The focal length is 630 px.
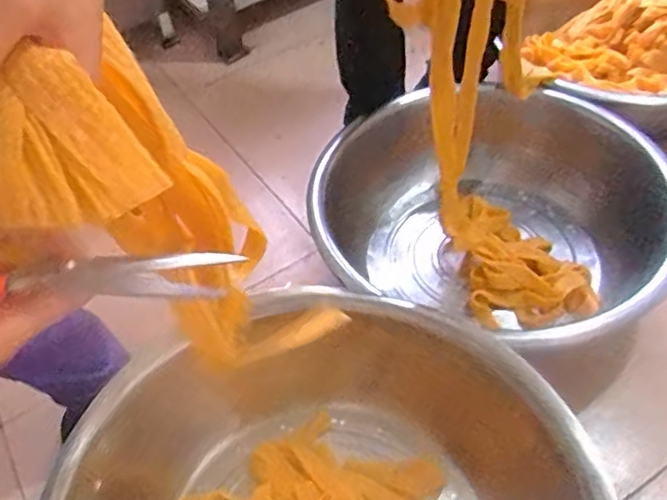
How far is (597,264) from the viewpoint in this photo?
1.050m

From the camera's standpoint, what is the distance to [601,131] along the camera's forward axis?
1065mm

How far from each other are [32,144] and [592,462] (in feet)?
2.118

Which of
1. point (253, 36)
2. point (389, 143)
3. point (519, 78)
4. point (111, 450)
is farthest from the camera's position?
point (253, 36)

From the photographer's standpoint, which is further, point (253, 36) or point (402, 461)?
point (253, 36)

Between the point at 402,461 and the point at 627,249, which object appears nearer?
the point at 402,461

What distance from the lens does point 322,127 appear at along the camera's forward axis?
1474mm

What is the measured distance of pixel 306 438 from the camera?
2.948 feet

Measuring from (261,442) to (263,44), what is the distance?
0.957m

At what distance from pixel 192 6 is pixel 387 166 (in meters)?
0.646

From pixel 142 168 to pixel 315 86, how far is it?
1195 millimetres

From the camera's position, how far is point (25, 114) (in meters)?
0.285

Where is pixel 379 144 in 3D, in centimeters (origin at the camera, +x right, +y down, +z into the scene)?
(8.2, -18.9, 114.2)

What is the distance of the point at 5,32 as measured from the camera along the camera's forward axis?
0.275 m

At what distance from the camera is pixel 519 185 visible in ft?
3.779

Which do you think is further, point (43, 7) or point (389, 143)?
point (389, 143)

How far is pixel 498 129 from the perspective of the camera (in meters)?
1.159

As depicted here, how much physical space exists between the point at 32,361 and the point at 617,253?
0.910 meters

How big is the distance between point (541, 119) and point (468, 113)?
0.251 m

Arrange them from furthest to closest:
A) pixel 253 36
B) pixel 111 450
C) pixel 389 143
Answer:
pixel 253 36 → pixel 389 143 → pixel 111 450

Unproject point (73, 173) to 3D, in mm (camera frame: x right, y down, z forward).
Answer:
(-122, -36, 291)

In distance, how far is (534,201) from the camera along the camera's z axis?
113.9cm

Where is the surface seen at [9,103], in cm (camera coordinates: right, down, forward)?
(-14.9, -6.7, 28.3)
